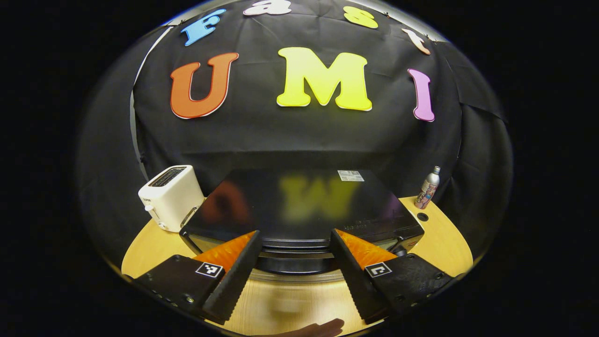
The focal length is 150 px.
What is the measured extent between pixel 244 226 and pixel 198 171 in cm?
47.2

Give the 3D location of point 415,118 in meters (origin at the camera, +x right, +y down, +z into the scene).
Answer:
(0.481, -0.244, 0.434)

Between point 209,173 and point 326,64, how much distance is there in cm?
61.1

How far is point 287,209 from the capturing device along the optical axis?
0.613 ft

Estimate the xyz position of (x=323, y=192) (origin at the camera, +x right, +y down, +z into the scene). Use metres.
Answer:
(0.039, 0.037, 0.226)

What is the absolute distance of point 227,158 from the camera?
1.588 ft

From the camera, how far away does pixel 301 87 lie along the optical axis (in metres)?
0.409

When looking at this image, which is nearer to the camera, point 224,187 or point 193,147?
point 224,187

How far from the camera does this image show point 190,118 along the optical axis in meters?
0.411

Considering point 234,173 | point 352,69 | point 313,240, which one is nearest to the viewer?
point 313,240

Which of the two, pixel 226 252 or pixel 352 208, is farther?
pixel 352 208

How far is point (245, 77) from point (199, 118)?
0.747 feet

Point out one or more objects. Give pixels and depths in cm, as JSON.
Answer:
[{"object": "oven", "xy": [299, 210], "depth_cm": 18.5}]

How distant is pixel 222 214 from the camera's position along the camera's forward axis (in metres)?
0.172

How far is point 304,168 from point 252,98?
12.65 inches

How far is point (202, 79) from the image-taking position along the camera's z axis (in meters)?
0.361

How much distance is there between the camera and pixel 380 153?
1.628 ft

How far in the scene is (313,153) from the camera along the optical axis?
1.609 ft
